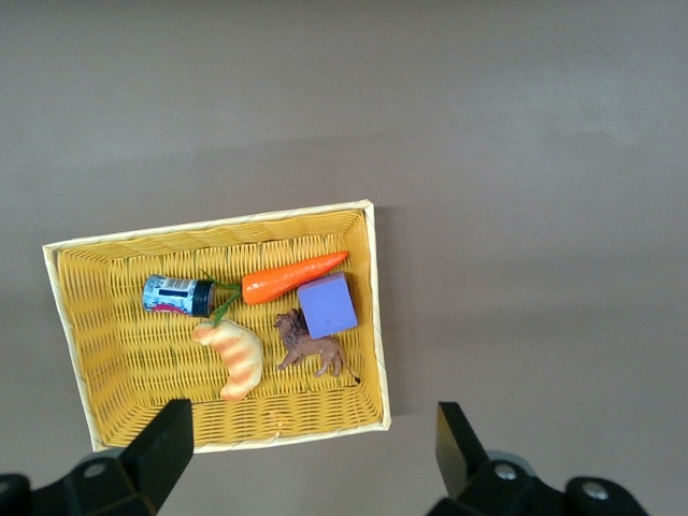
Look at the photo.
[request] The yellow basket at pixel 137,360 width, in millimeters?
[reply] Probably around 379 mm.
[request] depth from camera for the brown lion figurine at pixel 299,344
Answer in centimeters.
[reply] Somewhere near 53.2 cm.
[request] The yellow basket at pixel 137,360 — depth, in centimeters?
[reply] About 56.8 cm from the camera.
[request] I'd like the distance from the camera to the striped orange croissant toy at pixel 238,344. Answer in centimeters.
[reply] The depth is 53.1 cm.
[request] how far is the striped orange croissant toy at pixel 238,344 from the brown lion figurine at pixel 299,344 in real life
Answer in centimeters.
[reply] My estimate is 7.8 cm.
